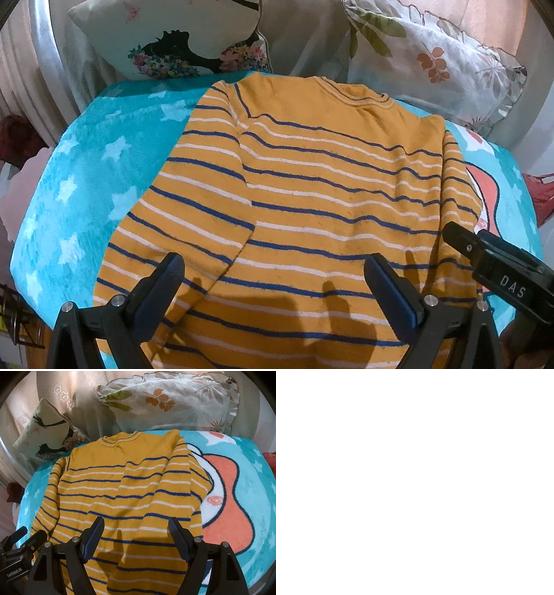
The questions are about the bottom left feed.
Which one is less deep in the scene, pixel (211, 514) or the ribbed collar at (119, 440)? Pixel (211, 514).
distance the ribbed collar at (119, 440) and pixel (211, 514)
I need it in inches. 11.0 inches.
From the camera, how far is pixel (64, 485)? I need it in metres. 0.251 metres.
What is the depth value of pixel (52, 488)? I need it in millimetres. 224 millimetres.
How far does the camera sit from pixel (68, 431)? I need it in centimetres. 29.0 centimetres.
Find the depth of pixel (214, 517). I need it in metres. 0.148 metres.
